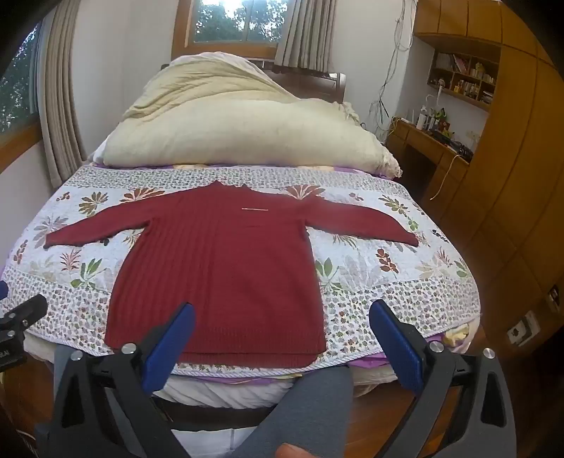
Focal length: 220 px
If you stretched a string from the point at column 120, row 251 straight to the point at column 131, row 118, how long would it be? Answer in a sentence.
My estimate is 29.0 inches.
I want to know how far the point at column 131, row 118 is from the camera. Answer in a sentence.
I'd estimate 28.3 inches.
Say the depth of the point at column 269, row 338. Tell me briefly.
Looks like 14.6 inches.
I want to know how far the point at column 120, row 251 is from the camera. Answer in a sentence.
It's roughly 17.3 inches from the lens.
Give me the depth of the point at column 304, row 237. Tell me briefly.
Depth: 21.9 inches.
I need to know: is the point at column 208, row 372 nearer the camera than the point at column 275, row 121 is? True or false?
True.
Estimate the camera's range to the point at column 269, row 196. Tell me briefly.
About 29.0 inches from the camera.
